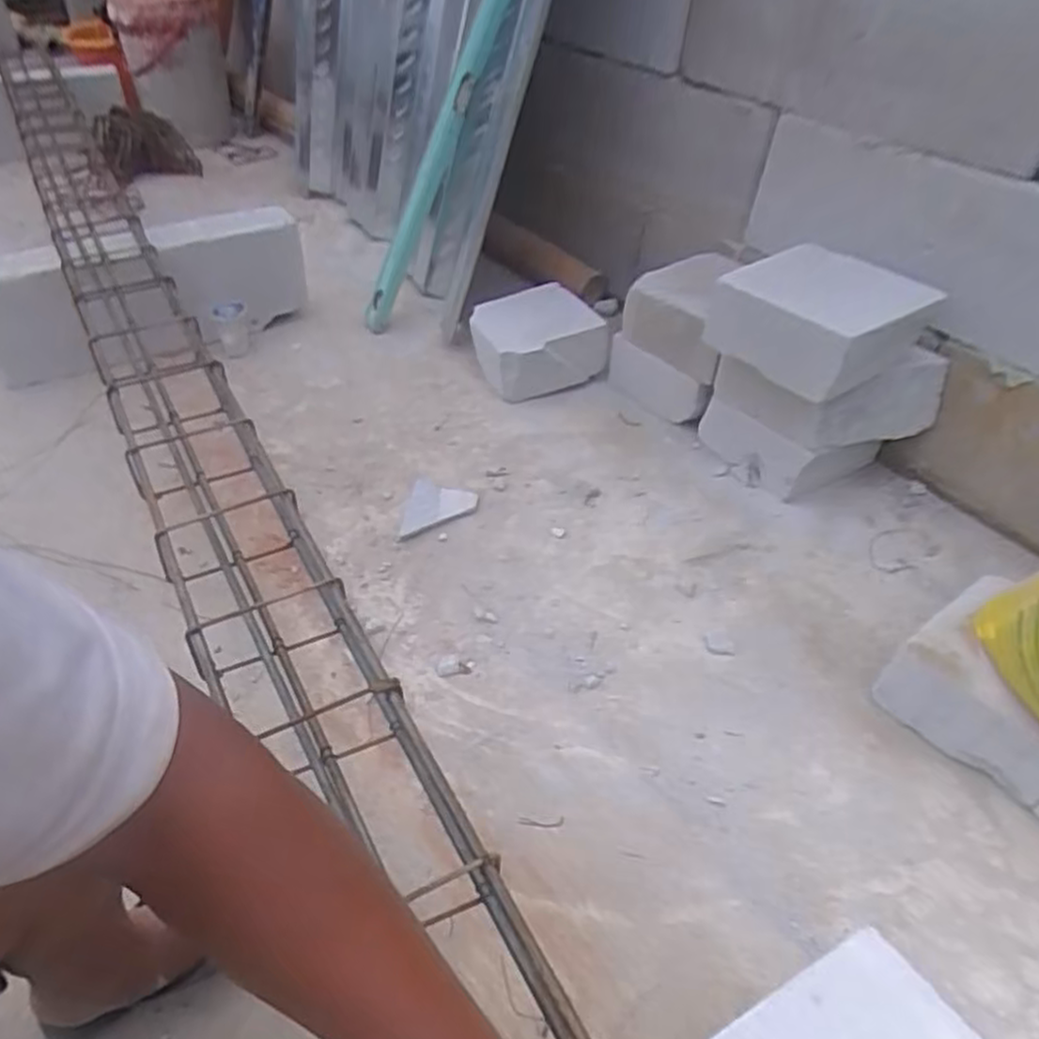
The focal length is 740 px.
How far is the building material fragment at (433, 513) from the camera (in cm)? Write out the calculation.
Endpoints: (398, 529), (478, 496)
Physical span: about 13.7 cm
Span in the image = sqrt((478 - 398)^2 + (529 - 496)^2) = 87 px
Distance = focal length * physical span / span in the image = 740 * 13.7 / 87 = 116.5 cm
